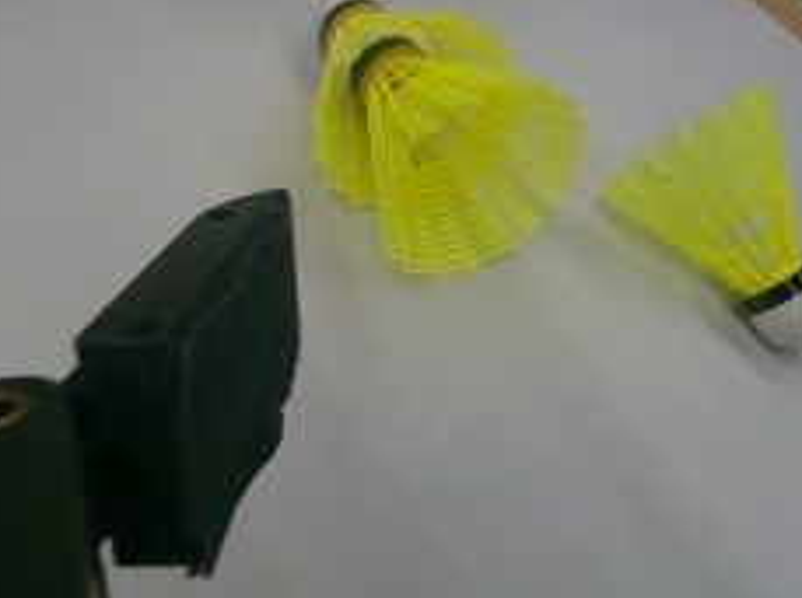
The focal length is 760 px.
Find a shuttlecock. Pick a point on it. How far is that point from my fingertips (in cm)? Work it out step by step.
Where the fingertips would meet: pixel (548, 247), depth ~ 11.2 cm
Shuttlecock: pixel (450, 162), depth ~ 24.0 cm
Forward = object depth - fingertip depth = 24.0 - 11.2 = 12.8 cm
Right of the fingertips ~ -2.1 cm
Down from the fingertips ~ -1.7 cm
Total distance = sqrt(forward**2 + right**2 + down**2) = sqrt(12.8**2 + (-2.1)**2 + (-1.7)**2) = 13.1 cm
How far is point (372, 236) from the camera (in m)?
0.227
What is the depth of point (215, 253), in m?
0.081
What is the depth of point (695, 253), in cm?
24.9
